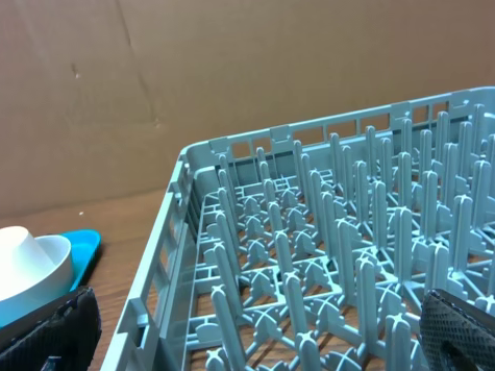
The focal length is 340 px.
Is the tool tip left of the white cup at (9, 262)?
No
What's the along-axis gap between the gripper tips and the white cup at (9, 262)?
Approx. 215 millimetres
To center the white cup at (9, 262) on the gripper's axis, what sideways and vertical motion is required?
266 millimetres to the left; 154 millimetres down
